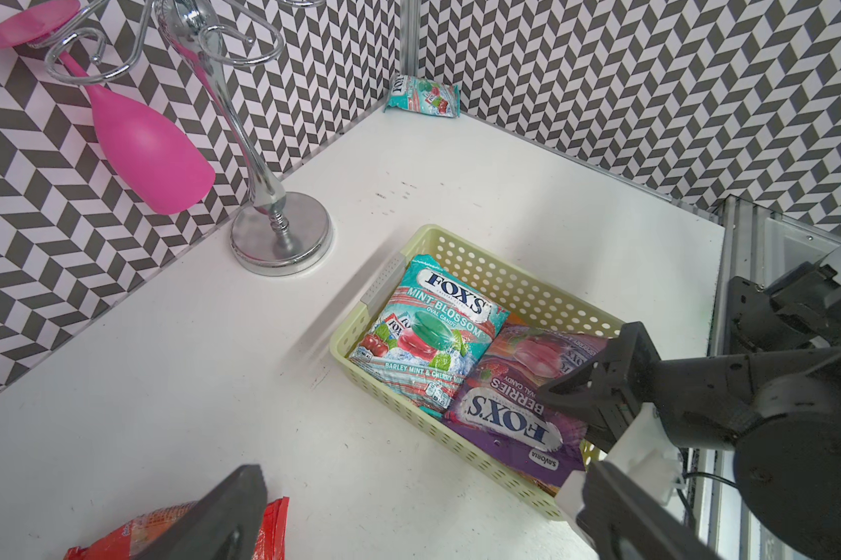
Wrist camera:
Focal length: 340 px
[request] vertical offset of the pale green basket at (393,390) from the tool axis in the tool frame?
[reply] It's 16.4 cm down.
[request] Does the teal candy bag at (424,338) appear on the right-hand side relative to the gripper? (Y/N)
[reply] Y
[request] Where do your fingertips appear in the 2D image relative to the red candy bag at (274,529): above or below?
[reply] In the 2D image, the fingertips are above the red candy bag at (274,529).
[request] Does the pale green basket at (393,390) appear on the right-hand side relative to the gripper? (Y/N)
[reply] N
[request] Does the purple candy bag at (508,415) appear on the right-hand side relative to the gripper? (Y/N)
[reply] Y
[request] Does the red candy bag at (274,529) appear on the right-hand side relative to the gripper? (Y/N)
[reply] N
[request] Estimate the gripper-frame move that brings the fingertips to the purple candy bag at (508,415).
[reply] The gripper should go 9.8 cm right, 16.9 cm down and 17.2 cm forward.
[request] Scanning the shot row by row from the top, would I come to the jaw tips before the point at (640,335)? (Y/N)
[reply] N.
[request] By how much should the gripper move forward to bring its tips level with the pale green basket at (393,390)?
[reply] Something like 19.7 cm.
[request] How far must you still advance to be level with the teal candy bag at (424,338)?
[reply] About 23.6 cm along the axis.
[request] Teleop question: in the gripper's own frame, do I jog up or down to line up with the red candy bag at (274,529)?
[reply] To aim directly at the red candy bag at (274,529), the end effector must shift, in its own frame, down.
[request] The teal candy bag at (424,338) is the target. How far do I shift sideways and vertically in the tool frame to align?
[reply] To line the gripper up with the teal candy bag at (424,338) in its own frame, it should move 2.0 cm right and 13.1 cm down.
